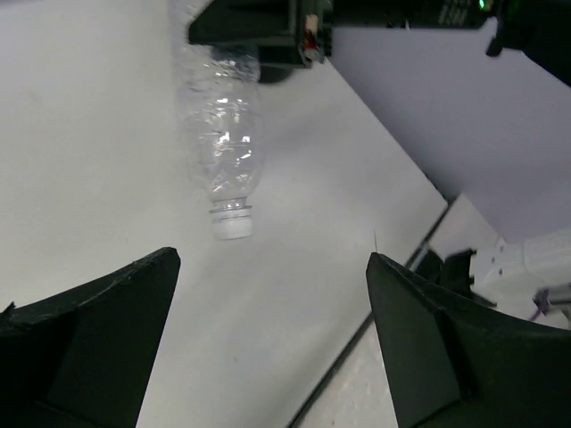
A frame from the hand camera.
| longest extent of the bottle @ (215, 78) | 13.7 cm. |
